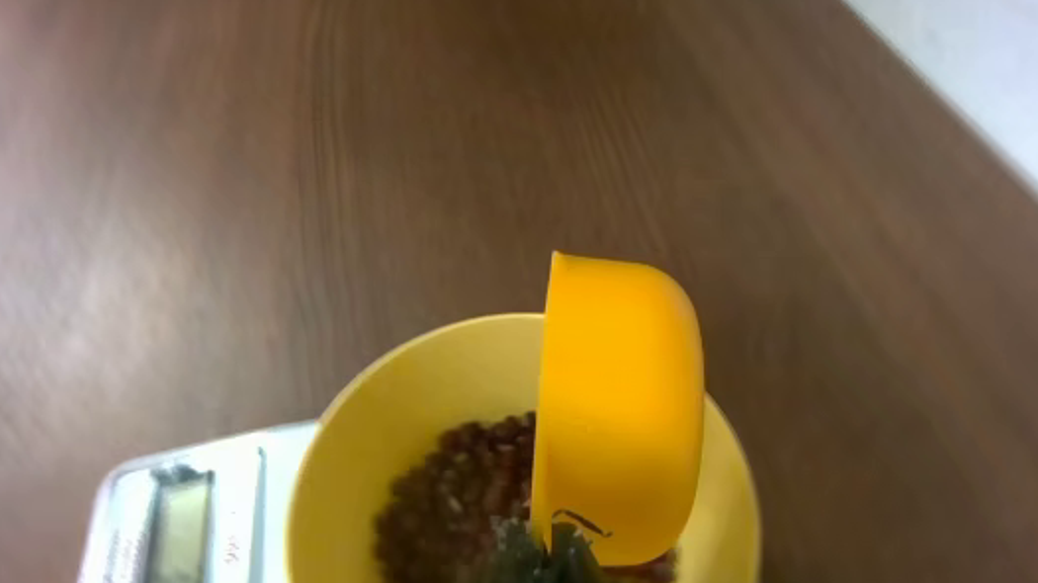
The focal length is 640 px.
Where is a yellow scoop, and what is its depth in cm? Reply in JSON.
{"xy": [619, 376], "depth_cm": 10.9}
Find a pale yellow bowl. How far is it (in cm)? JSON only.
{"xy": [457, 378], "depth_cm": 20.8}
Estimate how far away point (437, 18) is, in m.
0.490
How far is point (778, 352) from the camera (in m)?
0.301
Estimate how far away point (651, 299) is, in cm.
12.0
